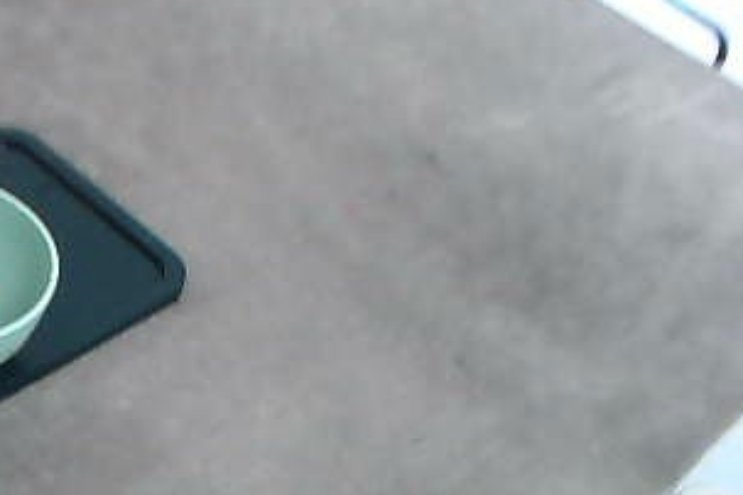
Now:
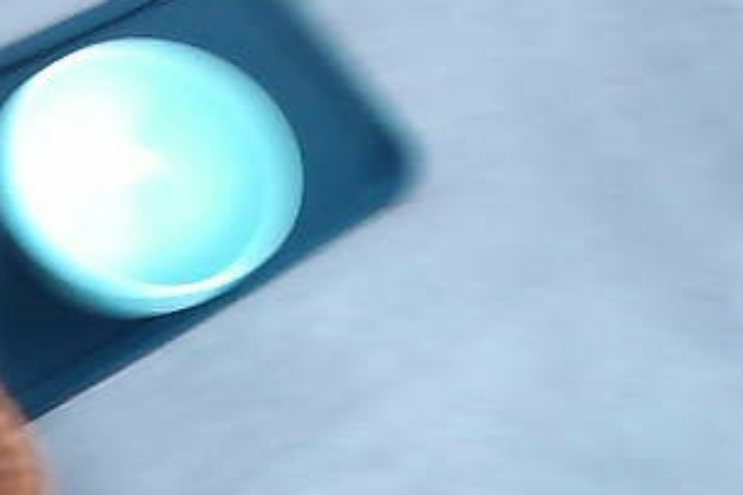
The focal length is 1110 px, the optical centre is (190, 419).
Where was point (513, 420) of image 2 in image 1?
[301, 466]
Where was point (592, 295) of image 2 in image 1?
[357, 366]
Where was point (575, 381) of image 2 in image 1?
[352, 432]
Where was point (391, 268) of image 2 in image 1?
[172, 354]
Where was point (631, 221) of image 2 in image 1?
[382, 310]
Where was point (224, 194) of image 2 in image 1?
[6, 290]
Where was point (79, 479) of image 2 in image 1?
out of view
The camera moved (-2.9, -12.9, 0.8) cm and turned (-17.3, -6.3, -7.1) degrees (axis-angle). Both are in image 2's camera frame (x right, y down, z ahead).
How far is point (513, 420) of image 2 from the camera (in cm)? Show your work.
Same point in image 1: (301, 466)
Lens distortion: small
Without the rotation = (301, 466) rotated by (17.3, 6.3, 7.1) degrees = (447, 145)
Disparity in y = 145 − 420 = -275 px
Pixels from centre = 145 − 419 = -274 px
Depth = (focal length × move down − pixels from centre × move ahead) / disparity = (1110 × (-12.9) − (-274) × 0.8) / (-275) = (-14319 − (-219.2)) / (-275) = -14099.8 / (-275) = 51.3 cm
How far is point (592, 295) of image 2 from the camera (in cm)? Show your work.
Same point in image 1: (357, 366)
Lens distortion: small
Without the rotation = (357, 366) rotated by (17.3, 6.3, 7.1) degrees = (527, 41)
Disparity in y = 41 − 295 = -254 px
Pixels from centre = 41 − 419 = -378 px
Depth = (focal length × move down − pixels from centre × move ahead) / disparity = (1110 × (-12.9) − (-378) × 0.8) / (-254) = (-14319 − (-302.4)) / (-254) = -14016.6 / (-254) = 55.2 cm
